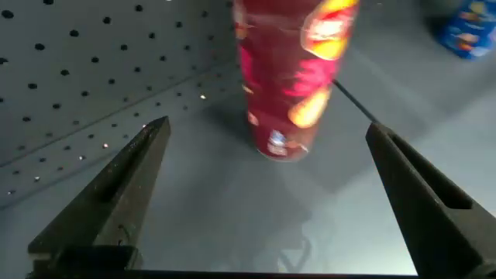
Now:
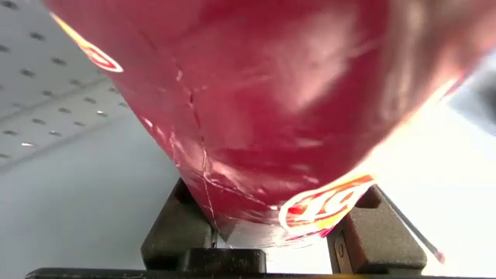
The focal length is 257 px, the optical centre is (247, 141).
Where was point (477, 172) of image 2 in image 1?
out of view
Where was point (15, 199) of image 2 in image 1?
hidden
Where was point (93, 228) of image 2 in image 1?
[172, 227]
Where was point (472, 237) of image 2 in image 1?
out of view
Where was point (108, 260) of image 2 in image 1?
[189, 257]
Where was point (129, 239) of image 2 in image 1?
[207, 237]
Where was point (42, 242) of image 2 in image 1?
hidden
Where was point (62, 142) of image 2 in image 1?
hidden
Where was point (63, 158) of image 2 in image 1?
hidden
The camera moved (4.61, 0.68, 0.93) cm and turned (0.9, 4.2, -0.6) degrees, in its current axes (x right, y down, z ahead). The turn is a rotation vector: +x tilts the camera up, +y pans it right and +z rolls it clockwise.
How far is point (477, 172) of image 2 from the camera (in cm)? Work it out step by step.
Same point in image 1: out of view, so can't triangulate
Estimated depth ~ 25.7 cm
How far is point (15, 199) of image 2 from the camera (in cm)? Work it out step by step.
Same point in image 1: hidden, so can't triangulate
Estimated depth ~ 23.1 cm
